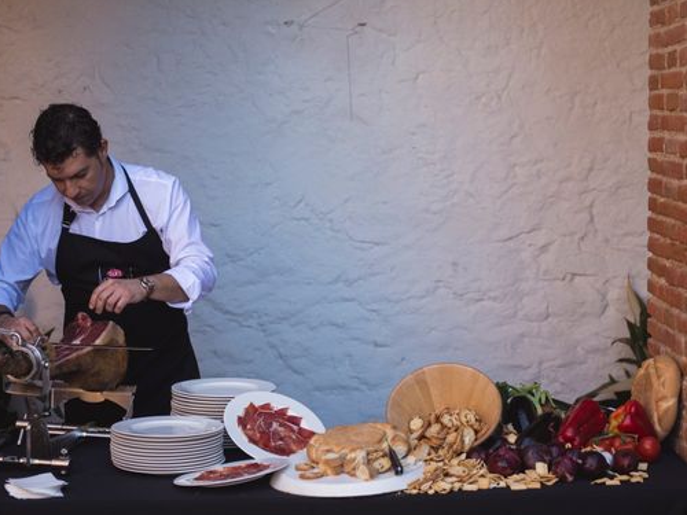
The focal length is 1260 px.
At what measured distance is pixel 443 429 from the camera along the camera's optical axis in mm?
4075

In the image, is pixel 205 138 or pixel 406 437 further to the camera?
pixel 205 138

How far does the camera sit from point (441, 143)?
613 centimetres

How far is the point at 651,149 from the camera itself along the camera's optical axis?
4.83 metres

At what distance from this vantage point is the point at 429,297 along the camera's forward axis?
6201 mm

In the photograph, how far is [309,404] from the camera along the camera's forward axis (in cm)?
623

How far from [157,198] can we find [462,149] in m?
1.92

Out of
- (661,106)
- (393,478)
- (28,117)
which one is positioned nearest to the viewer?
(393,478)

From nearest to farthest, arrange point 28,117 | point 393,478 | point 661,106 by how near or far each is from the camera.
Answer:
point 393,478 < point 661,106 < point 28,117

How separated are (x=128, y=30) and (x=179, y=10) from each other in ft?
0.87

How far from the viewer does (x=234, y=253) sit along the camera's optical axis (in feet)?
20.2

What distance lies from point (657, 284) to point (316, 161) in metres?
2.01

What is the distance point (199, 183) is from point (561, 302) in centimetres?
187

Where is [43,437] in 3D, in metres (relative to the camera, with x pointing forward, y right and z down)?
(4.01, -0.96, 0.57)

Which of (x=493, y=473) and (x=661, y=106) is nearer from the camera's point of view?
(x=493, y=473)

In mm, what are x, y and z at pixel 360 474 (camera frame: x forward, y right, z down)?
(3717, 51, 641)

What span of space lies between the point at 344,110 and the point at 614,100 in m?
1.31

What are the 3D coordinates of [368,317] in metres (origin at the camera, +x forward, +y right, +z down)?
(6.19, 0.12, 0.30)

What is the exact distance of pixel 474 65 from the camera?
6095mm

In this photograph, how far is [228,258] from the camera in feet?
20.2

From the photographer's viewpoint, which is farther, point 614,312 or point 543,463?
point 614,312

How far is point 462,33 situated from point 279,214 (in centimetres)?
124

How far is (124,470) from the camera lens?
3.90 meters
